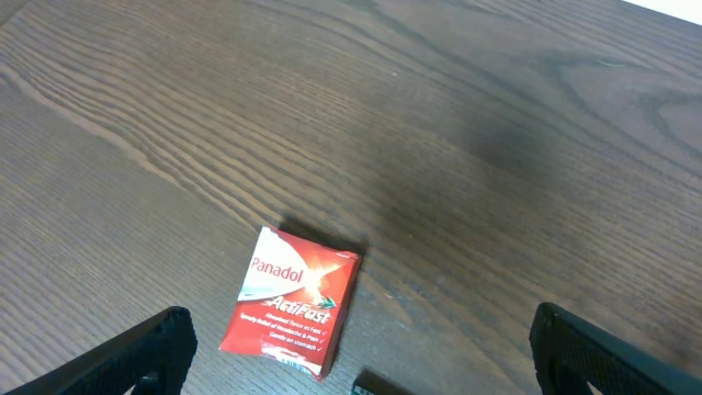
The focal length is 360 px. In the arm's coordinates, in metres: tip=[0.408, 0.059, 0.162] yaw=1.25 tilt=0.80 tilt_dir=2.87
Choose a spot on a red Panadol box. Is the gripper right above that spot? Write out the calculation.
Red Panadol box: at (286, 323)
Spot straight below the gripper: (363, 325)
Gap right in the image ≈ -0.048 m
Gap up in the image ≈ 0.001 m
Image right, in the arm's axes = (cos(yaw), sin(yaw)) = (cos(1.25), sin(1.25)) = (0.315, 0.949)
Image up, in the arm's axes = (-sin(yaw), cos(yaw)) = (-0.949, 0.315)
Move = gap right * image right + gap up * image up = -0.048 * (0.315, 0.949) + 0.001 * (-0.949, 0.315) = (-0.016, -0.045) m
Target = tip + move = (0.408, 0.059) + (-0.016, -0.045) = (0.392, 0.014) m
Distance to move = sqrt((-0.016)^2 + (-0.045)^2) = 0.048 m
Lined up (within 0.02 m)? 0.048 >= 0.02, so no
